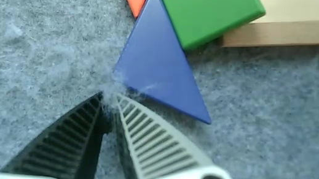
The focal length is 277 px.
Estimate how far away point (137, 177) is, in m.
0.08
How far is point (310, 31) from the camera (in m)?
0.12
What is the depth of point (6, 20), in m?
0.14
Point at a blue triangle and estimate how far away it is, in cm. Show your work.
Location: (163, 68)
Edge pixels: (120, 80), (184, 53)
Apparent size = sqrt((184 - 120)^2 + (80 - 53)^2) = 69 px
Physical size: about 3.0 cm
Depth = focal length * physical size / apparent size = 277 * 3.0 / 69 = 12.0 cm
